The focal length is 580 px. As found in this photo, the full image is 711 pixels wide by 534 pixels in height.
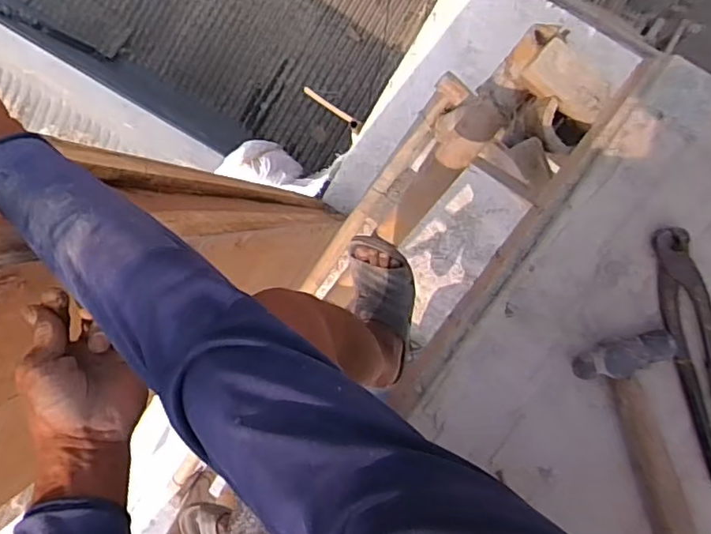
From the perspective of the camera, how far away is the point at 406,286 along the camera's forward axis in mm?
967

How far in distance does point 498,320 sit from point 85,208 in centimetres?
34.0

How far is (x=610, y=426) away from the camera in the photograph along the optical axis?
50.5 cm

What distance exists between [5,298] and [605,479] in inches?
20.30

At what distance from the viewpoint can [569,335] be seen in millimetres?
508

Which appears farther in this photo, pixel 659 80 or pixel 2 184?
pixel 659 80

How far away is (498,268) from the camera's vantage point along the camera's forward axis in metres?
0.53

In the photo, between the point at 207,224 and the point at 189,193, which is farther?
the point at 189,193

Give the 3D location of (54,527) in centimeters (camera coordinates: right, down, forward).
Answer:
(-19.0, 16.5, 36.5)

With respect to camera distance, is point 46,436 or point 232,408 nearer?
point 232,408

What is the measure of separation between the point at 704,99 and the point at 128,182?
824 millimetres

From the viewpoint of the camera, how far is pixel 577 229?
0.50 m

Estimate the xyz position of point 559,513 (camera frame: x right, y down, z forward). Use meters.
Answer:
(0.183, 0.222, 0.532)

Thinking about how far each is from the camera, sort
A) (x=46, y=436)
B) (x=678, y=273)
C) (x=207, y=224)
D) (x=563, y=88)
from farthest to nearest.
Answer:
(x=207, y=224), (x=563, y=88), (x=678, y=273), (x=46, y=436)

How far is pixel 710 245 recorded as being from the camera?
0.51 meters

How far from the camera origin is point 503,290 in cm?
51.4

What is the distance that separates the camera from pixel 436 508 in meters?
0.24

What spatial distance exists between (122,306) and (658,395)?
0.43 meters

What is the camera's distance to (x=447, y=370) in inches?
20.56

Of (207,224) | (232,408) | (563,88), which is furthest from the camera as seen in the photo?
(207,224)

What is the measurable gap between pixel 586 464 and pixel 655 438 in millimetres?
61

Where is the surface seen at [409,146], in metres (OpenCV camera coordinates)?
(0.192, -0.433, 2.107)

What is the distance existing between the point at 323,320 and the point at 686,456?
34.3 cm
